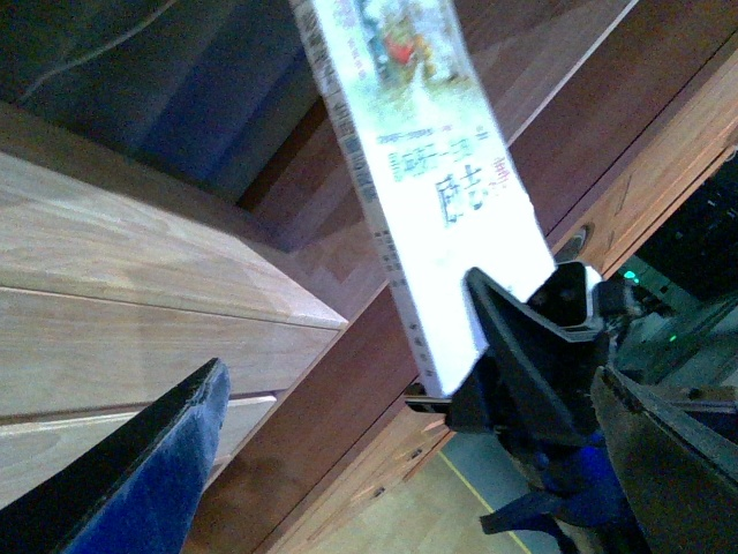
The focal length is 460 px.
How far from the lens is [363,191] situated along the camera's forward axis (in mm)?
198

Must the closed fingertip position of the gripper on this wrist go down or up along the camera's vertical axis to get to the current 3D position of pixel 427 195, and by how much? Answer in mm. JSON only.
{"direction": "up", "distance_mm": 62}

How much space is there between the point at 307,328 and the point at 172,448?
548 millimetres

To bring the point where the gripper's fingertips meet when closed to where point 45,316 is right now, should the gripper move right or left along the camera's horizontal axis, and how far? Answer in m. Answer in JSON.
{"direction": "left", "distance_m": 0.244}

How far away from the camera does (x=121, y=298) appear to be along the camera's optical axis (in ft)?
1.21

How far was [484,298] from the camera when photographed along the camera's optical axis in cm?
21.6

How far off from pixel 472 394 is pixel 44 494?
209mm

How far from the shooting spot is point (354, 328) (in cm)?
73.5

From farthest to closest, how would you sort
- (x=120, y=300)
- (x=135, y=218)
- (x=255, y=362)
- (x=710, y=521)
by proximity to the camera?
(x=255, y=362)
(x=135, y=218)
(x=120, y=300)
(x=710, y=521)

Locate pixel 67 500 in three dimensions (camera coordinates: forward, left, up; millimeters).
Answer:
(61, 40, -29)

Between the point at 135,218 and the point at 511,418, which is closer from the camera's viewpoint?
the point at 511,418

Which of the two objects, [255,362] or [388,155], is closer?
[388,155]

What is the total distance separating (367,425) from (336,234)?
325 millimetres

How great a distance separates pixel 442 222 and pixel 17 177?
15.10 inches

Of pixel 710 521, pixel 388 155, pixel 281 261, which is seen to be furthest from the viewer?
pixel 281 261

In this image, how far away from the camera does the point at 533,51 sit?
63.9 cm

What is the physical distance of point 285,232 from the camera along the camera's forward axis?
2.576 feet

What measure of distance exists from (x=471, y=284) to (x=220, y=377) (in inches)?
5.77

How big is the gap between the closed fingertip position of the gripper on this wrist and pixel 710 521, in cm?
5.6

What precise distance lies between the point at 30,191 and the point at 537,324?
41.6cm

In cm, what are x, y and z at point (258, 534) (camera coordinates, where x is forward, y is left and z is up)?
(84.5, 20.3, -46.6)

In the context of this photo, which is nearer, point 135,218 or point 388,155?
point 388,155

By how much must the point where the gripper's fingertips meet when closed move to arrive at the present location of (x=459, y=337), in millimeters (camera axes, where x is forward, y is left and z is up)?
(110, -33, -4)

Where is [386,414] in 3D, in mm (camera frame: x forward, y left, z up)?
(773, -31, -221)

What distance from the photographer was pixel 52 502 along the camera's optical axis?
0.199ft

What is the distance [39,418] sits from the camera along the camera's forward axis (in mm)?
403

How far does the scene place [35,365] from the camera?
1.172 ft
